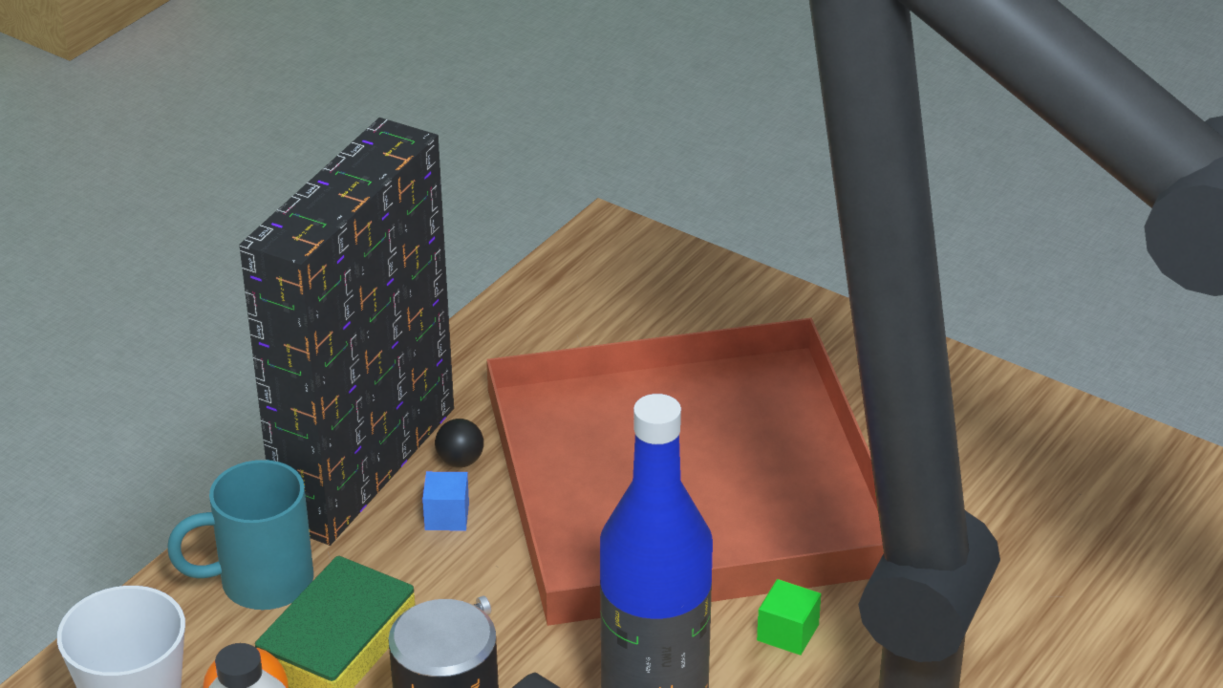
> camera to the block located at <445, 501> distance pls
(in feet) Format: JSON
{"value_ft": 6.2}
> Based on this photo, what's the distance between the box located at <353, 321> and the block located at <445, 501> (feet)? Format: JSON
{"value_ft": 0.6}
